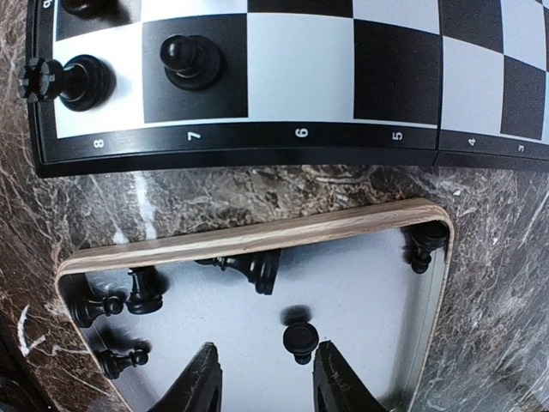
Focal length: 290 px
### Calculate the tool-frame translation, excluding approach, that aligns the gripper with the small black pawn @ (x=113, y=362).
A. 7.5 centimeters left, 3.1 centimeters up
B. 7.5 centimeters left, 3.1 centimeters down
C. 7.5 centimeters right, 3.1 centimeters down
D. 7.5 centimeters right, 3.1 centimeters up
B

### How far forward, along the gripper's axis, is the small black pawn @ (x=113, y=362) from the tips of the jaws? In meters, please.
0.010 meters

